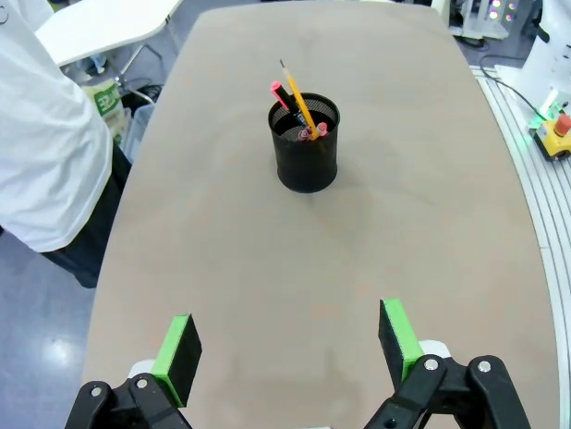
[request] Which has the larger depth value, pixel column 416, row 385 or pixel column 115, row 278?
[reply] The farther one is pixel column 115, row 278.
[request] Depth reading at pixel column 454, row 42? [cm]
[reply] Approximately 59.5 cm.
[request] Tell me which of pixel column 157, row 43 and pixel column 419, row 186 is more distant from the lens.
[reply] My answer is pixel column 157, row 43.
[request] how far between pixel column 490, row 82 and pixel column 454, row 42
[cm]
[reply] Looks like 20.7 cm.
